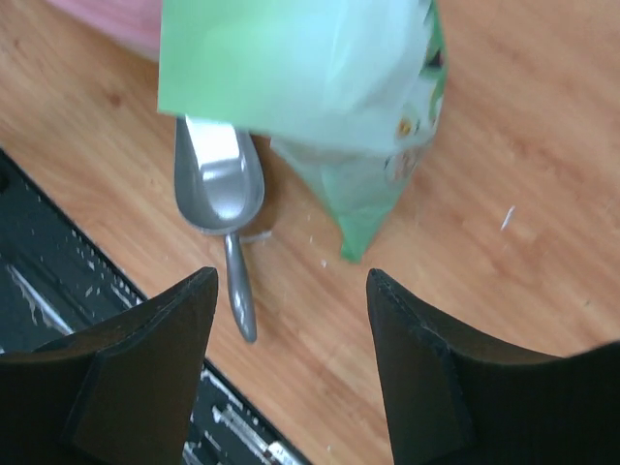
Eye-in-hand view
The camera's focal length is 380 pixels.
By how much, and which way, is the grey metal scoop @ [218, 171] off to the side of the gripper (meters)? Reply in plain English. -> The left/right gap between the gripper fingers and the grey metal scoop @ [218, 171] measures 0.081 m left.
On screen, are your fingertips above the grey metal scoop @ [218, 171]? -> No.
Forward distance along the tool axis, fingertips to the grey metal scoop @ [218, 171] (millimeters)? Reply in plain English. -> Moving straight along its axis, the tool tip reaches the level of the grey metal scoop @ [218, 171] after 202 mm.
